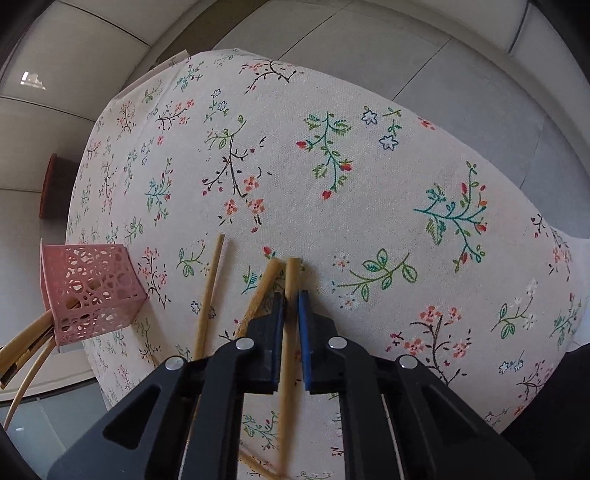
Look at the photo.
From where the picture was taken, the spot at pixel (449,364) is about 0.091 meters away.
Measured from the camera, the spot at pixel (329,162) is 0.118 meters away.
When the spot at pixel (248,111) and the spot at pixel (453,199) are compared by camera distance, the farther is the spot at pixel (248,111).
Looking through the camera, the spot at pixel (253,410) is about 0.137 meters away.
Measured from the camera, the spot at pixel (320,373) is 0.068 meters away.
